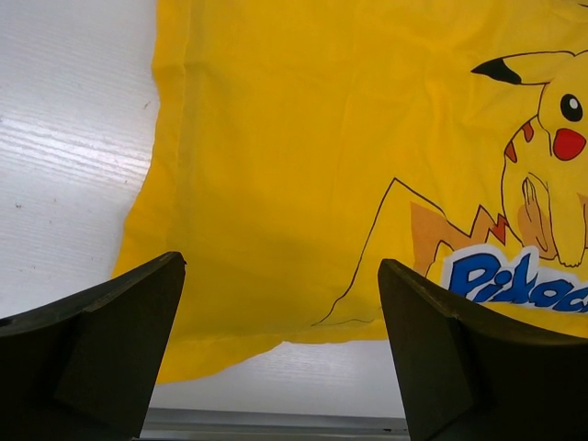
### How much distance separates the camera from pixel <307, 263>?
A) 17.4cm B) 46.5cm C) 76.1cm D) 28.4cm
D

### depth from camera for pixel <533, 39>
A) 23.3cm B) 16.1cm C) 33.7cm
C

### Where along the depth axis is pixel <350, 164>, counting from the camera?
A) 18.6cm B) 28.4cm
B

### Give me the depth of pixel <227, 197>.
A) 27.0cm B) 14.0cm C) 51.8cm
A

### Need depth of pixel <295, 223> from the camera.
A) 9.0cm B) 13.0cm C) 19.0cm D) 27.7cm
D

